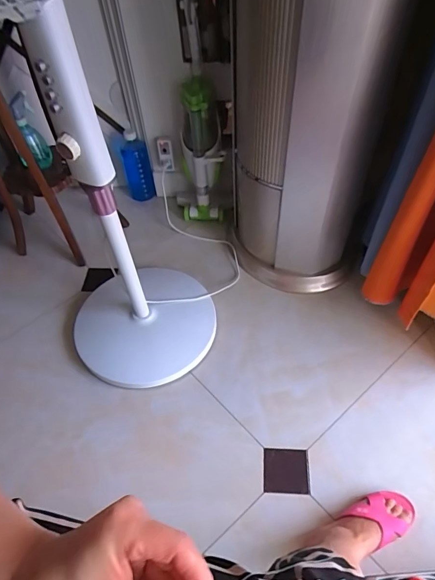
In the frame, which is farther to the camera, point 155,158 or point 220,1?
point 155,158

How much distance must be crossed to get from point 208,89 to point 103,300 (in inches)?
25.59

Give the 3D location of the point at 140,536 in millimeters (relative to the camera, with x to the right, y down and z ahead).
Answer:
(-47, 149, 213)

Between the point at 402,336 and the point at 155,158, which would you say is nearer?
the point at 402,336

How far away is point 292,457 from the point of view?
33.19 inches

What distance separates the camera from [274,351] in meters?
1.02

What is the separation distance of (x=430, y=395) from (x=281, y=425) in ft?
1.24

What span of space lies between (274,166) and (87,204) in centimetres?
80.5

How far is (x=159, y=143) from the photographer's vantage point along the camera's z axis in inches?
49.65

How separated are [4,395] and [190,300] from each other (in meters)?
0.55

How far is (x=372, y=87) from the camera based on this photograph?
0.83 m

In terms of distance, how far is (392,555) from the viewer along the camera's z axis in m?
0.73

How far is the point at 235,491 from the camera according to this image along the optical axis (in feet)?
2.61

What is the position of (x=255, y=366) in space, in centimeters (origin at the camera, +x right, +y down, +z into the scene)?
(10.0, 20.4, 98.3)

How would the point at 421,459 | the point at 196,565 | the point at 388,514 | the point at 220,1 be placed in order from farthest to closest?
the point at 220,1
the point at 421,459
the point at 388,514
the point at 196,565

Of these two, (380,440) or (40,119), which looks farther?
(40,119)

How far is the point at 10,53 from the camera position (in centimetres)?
116.7

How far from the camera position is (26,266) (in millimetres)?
1253

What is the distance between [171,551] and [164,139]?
123.3 centimetres

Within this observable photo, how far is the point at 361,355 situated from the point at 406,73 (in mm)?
630

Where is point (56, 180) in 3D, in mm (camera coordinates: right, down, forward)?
(-458, -302, 1134)

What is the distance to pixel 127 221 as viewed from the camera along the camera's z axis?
1.32 metres

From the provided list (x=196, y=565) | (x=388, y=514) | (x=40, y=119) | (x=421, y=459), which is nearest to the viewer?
(x=196, y=565)
